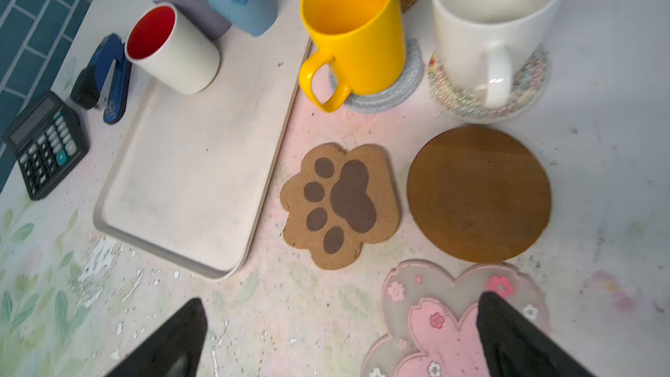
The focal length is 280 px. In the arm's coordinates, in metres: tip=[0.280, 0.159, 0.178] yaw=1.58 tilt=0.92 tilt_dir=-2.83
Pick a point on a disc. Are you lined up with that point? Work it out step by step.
Disc: at (477, 193)
Going straight down, the gripper lands at: (406, 288)
Offset right in the picture ~ 0.067 m
Offset up in the picture ~ 0.068 m
Picture right, in the arm's axes = (cos(yaw), sin(yaw)) = (cos(1.58), sin(1.58)) = (-0.009, 1.000)
Picture up, in the arm's axes = (-sin(yaw), cos(yaw)) = (-1.000, -0.009)
Move = offset right * picture right + offset up * picture up = 0.067 * (-0.009, 1.000) + 0.068 * (-1.000, -0.009) = (-0.069, 0.066) m
Goal = tip + move = (0.280, 0.159) + (-0.069, 0.066) = (0.211, 0.225) m
Length of the move = sqrt((-0.069)**2 + 0.066**2) = 0.095 m
Lined up (within 0.02 m)? 0.095 >= 0.02, so no
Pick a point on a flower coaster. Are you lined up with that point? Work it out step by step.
Flower coaster: at (441, 323)
Going straight down, the gripper lands at: (406, 288)
Offset right in the picture ~ 0.026 m
Offset up in the picture ~ -0.024 m
Picture right, in the arm's axes = (cos(yaw), sin(yaw)) = (cos(1.58), sin(1.58)) = (-0.009, 1.000)
Picture up, in the arm's axes = (-sin(yaw), cos(yaw)) = (-1.000, -0.009)
Move = offset right * picture right + offset up * picture up = 0.026 * (-0.009, 1.000) + (-0.024) * (-1.000, -0.009) = (0.024, 0.026) m
Goal = tip + move = (0.280, 0.159) + (0.024, 0.026) = (0.304, 0.185) m
Length of the move = sqrt(0.024**2 + 0.026**2) = 0.035 m
Lined up (within 0.02 m)? 0.035 >= 0.02, so no
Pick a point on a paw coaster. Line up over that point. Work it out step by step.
Paw coaster: at (340, 203)
Going straight down, the gripper lands at: (406, 288)
Offset right in the picture ~ -0.055 m
Offset up in the picture ~ 0.070 m
Picture right, in the arm's axes = (cos(yaw), sin(yaw)) = (cos(1.58), sin(1.58)) = (-0.009, 1.000)
Picture up, in the arm's axes = (-sin(yaw), cos(yaw)) = (-1.000, -0.009)
Move = offset right * picture right + offset up * picture up = -0.055 * (-0.009, 1.000) + 0.070 * (-1.000, -0.009) = (-0.070, -0.056) m
Goal = tip + move = (0.280, 0.159) + (-0.070, -0.056) = (0.210, 0.103) m
Length of the move = sqrt((-0.070)**2 + (-0.056)**2) = 0.090 m
Lined up already (within 0.02 m)? 0.090 >= 0.02, so no
